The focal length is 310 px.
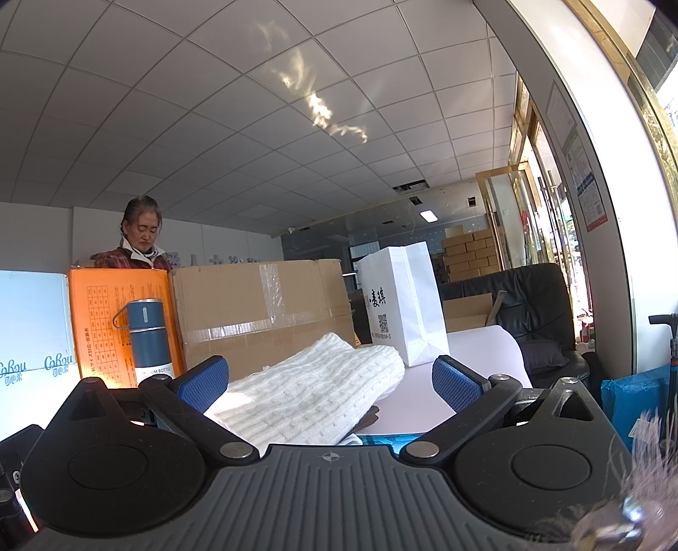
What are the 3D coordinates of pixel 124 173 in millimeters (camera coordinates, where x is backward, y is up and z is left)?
(-2739, 1162, 2169)

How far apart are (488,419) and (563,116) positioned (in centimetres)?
148.7

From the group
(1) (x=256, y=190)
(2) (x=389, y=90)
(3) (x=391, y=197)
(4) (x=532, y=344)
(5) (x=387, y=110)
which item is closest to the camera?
(4) (x=532, y=344)

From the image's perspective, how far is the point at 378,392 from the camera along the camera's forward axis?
12.45 inches

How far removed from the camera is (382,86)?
229.3cm

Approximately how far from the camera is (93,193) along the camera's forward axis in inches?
112.83

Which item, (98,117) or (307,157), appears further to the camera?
(307,157)

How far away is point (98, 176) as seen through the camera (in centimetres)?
258.8

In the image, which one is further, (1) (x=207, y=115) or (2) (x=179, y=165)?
(2) (x=179, y=165)

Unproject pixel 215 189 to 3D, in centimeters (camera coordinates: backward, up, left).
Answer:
(-372.4, 117.8, 142.0)

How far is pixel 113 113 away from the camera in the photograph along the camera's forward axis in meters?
1.810

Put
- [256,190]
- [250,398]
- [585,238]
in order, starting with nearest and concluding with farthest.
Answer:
[250,398] < [585,238] < [256,190]

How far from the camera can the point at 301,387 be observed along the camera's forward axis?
29.6cm

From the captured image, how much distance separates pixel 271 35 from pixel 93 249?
3.288 metres

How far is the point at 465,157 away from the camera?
3.869 meters

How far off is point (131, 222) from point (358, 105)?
2.361 m

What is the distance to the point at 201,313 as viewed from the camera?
1.751ft

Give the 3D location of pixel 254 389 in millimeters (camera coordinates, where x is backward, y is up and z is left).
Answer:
(-284, -102, 69)

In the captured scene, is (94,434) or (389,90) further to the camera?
(389,90)

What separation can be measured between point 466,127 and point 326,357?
144.31 inches

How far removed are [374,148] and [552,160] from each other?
6.628 ft

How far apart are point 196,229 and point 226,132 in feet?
7.926

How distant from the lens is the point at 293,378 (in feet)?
0.999
